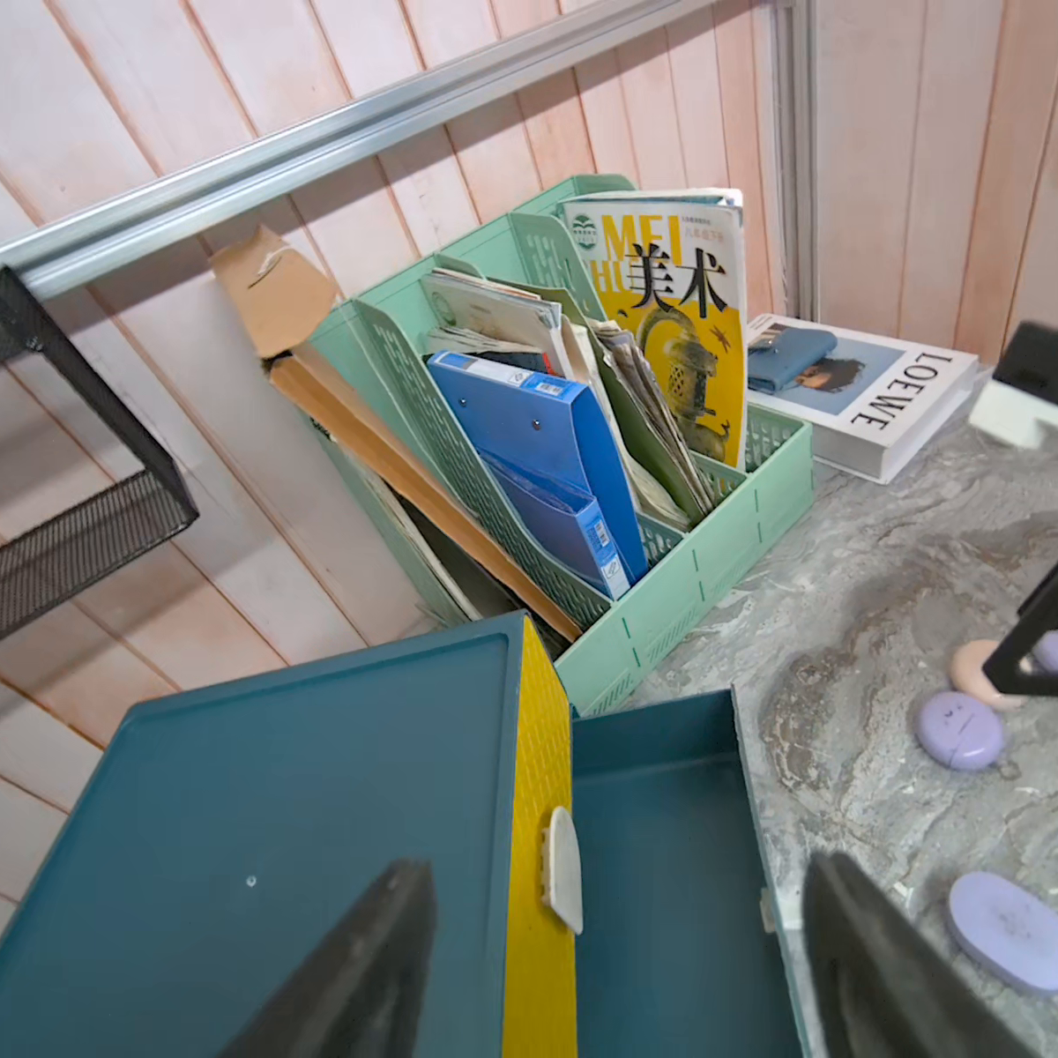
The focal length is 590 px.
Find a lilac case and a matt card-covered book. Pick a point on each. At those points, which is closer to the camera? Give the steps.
Lilac case: pixel (1023, 942), depth ~ 30.1 cm
Matt card-covered book: pixel (882, 391), depth ~ 60.7 cm
Compare the depths: 30.1 < 60.7
Closer: lilac case
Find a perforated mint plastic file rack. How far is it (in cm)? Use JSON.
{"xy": [617, 637], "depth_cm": 44.7}
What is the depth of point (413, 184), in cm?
49.6
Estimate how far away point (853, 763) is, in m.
0.41
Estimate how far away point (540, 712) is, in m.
0.26
